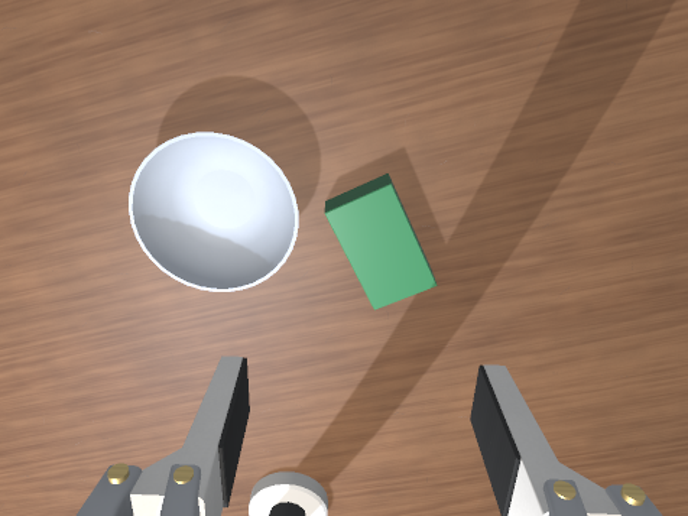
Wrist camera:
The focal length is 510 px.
**How much more must the gripper move forward for its fingers to be level with the block located at 380,242? In centimetres, please. Answer in JSON.**
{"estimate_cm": 25.4}

**does the bowl located at 213,211 fall within 20 centimeters of gripper tips
Answer in JSON.**
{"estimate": false}

**Side offset from my fingertips to the block located at 380,242? In centimetres, please. Answer in JSON. Positive means right.**
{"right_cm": 2.9}

**The point at 388,158: offset from the fingertips, in the hand frame? In centimetres, please. Answer in JSON. Positive means right and up and forward.**
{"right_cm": 3.4, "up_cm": 0.1, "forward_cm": 28.5}

**After going 70 centimeters forward, am I still short of the point at 201,363? Answer in JSON.**
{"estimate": false}

**How far apart sideways are the gripper tips and the point at 201,363, and in what direction? In centimetres, please. Answer in JSON. Count right as positive.**
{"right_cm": -14.3}

**If you want to line up with the point at 58,169, is it a left or a right move? Answer in JSON.**
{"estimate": "left"}

